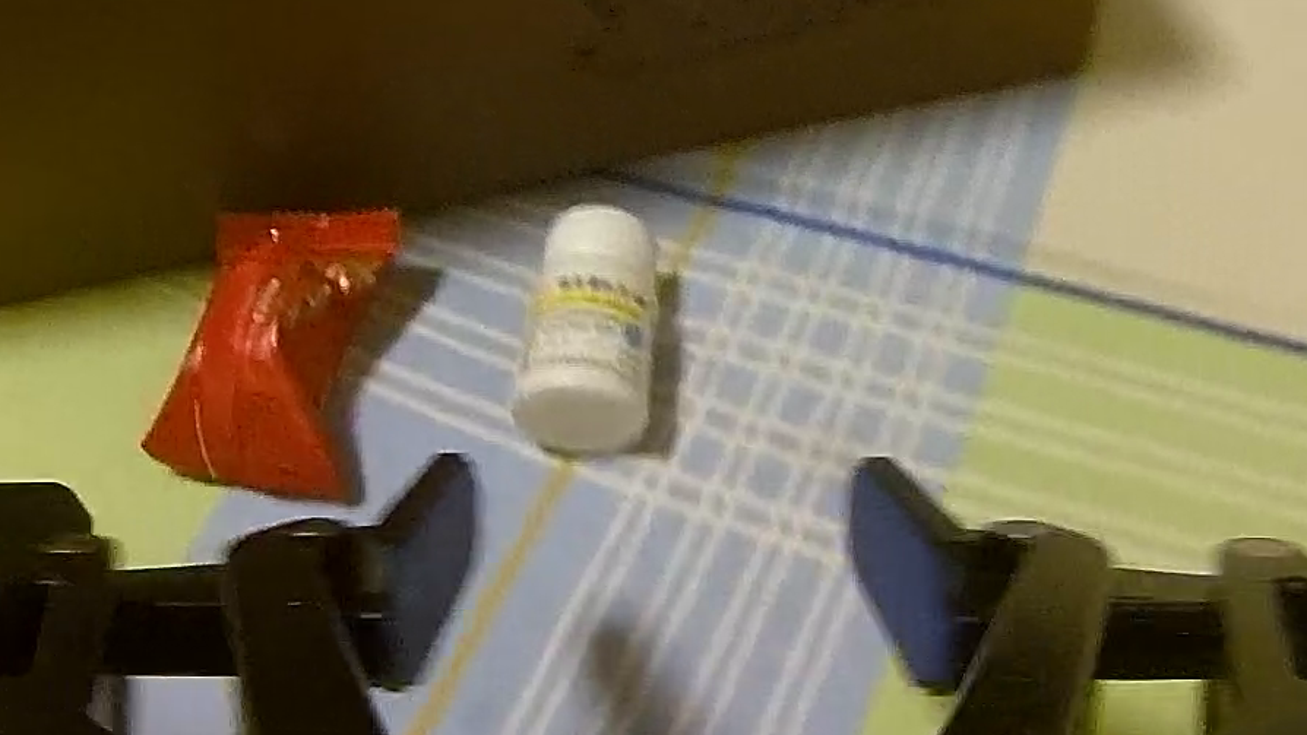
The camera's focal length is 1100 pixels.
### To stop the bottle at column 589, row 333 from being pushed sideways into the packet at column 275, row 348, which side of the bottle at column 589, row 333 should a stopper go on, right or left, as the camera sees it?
Left.

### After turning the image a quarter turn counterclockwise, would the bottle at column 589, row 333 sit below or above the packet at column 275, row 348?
Above.

